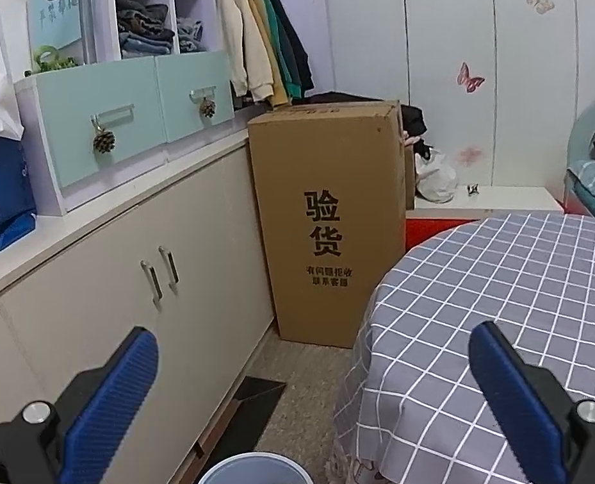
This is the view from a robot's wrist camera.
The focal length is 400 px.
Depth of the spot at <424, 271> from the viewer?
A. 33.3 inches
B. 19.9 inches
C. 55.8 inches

B

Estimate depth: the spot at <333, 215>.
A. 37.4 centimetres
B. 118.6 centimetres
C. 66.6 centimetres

B

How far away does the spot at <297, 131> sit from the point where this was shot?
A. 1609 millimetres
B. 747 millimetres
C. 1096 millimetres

C

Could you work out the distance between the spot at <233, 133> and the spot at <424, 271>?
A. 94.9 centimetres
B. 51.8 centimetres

A

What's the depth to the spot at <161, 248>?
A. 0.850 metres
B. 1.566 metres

A

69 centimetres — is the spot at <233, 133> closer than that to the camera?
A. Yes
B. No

B

